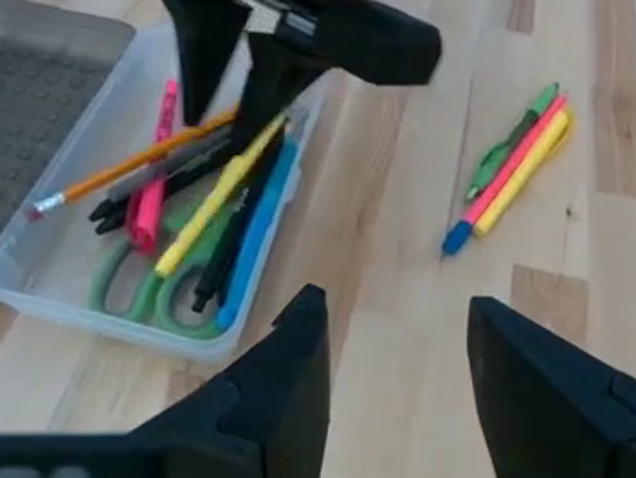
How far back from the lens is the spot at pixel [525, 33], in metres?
About 0.475 m.
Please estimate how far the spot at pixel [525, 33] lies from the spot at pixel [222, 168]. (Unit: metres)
That's roughly 0.284 m.
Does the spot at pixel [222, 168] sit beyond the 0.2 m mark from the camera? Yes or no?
yes
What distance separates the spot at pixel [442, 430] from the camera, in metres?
Somewhere near 0.297 m.
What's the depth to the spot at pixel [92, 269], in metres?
It's 0.338 m away.
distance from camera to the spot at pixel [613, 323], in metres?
I'd estimate 0.332 m.
